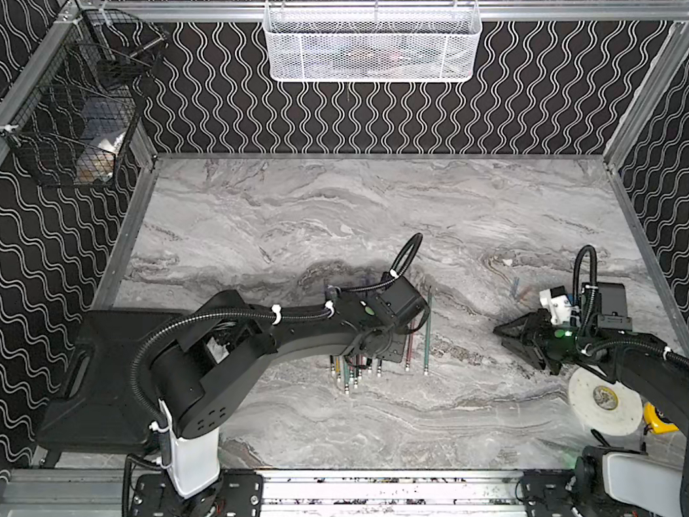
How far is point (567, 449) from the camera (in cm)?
80.9
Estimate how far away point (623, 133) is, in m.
1.188
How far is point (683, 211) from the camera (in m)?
1.004
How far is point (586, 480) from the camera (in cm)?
67.8
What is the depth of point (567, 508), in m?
0.746
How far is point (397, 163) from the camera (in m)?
1.223
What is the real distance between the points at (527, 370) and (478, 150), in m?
0.581
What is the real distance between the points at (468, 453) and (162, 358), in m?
0.553
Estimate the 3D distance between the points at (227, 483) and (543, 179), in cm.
93.0
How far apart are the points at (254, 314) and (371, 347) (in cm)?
22.1
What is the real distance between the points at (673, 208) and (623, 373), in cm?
56.2
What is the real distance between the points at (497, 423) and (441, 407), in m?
0.096
